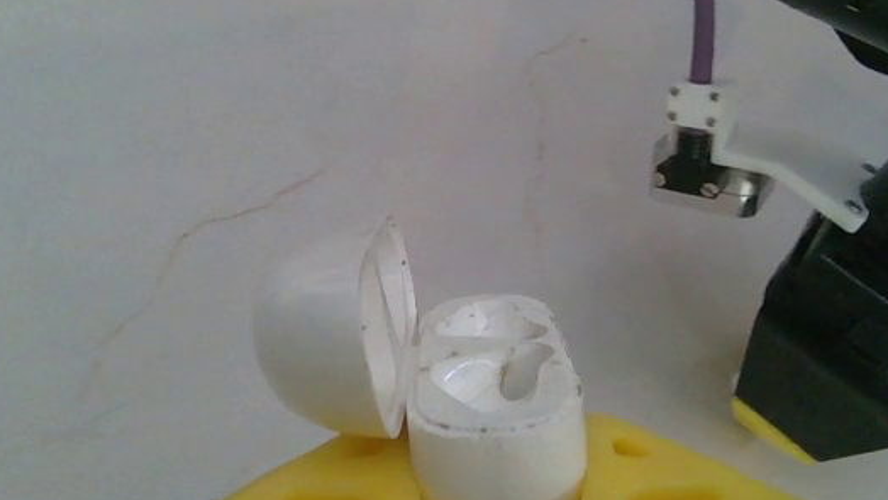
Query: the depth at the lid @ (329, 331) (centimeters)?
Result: 6.8 centimeters.
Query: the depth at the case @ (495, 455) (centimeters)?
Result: 6.7 centimeters.
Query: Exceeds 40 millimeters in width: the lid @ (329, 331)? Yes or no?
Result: No
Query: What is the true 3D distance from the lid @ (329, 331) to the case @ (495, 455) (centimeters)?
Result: Approximately 2.1 centimeters.
